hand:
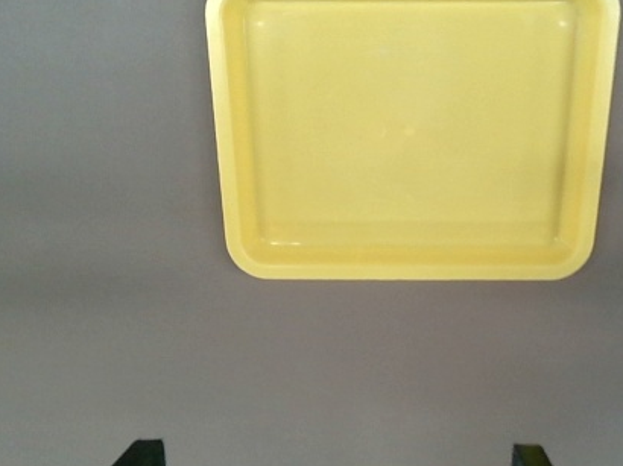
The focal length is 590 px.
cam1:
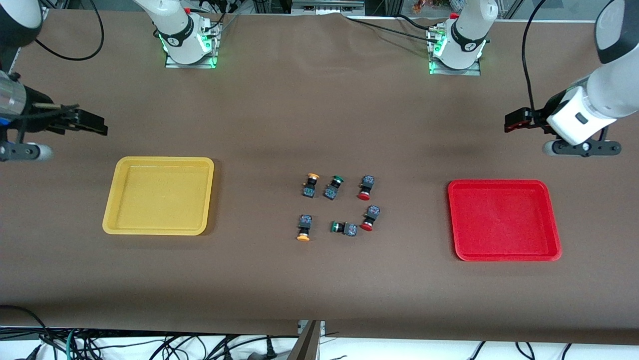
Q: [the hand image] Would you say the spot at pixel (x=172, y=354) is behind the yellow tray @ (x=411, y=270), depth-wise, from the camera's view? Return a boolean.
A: true
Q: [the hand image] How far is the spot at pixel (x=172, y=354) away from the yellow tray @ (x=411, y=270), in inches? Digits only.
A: 10.4
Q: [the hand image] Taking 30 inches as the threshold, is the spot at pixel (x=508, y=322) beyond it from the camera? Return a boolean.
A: false
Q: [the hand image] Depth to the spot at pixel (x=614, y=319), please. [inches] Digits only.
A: 21.5
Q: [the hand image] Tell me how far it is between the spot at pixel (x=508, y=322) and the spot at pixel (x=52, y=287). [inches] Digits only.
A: 17.9
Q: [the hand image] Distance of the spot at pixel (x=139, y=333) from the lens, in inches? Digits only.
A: 24.5
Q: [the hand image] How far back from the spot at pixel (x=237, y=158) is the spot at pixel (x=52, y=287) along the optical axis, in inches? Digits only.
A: 3.5
